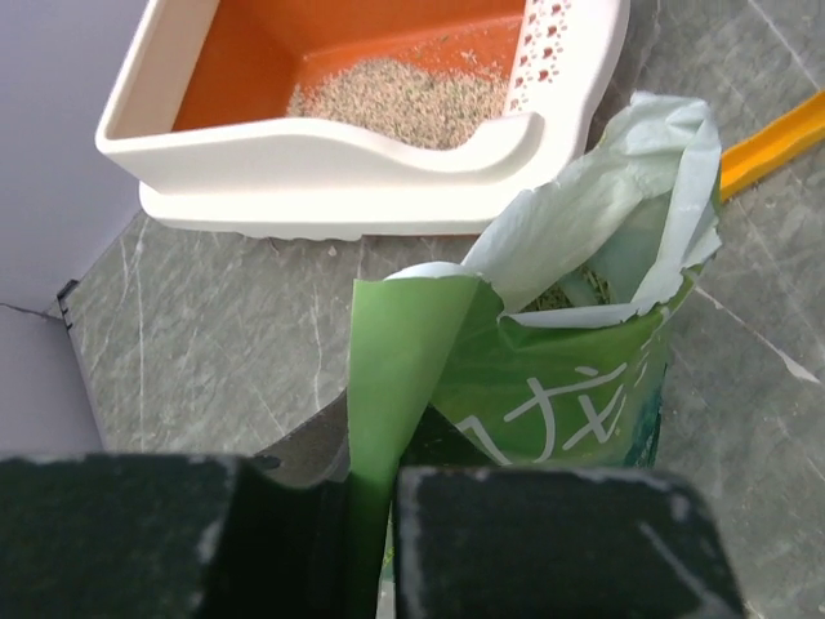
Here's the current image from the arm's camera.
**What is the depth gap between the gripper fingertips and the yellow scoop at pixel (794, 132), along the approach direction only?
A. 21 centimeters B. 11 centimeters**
A

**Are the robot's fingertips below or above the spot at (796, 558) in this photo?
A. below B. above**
B

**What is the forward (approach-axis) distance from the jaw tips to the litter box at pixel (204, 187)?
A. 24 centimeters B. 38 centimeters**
A

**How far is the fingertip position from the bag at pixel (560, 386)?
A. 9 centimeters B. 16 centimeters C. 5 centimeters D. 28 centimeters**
C

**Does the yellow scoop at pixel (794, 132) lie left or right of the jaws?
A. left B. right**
B

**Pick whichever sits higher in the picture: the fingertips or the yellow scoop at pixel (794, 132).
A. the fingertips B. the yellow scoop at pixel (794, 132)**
B

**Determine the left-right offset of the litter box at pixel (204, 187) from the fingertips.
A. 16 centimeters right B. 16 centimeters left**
B

